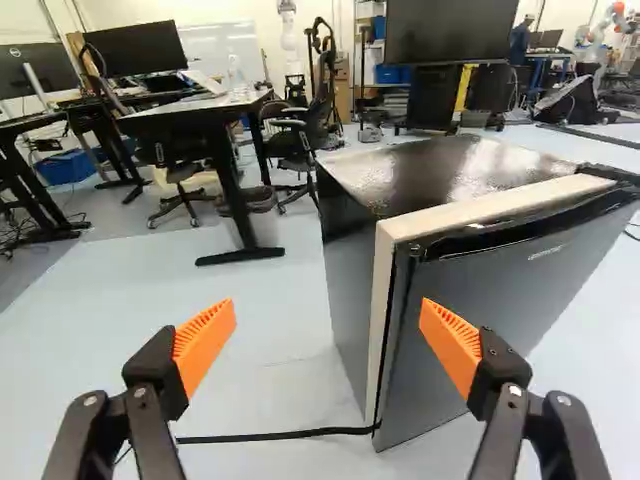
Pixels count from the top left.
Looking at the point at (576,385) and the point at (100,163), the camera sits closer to the point at (576,385).
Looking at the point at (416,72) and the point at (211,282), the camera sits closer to the point at (211,282).
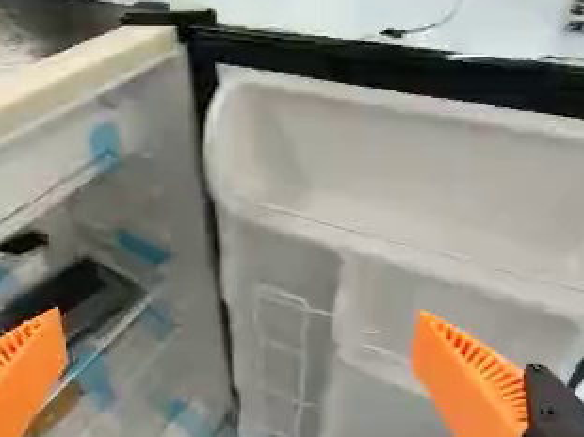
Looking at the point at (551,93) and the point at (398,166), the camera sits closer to the point at (551,93).
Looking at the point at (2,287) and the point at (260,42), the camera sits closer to the point at (260,42).
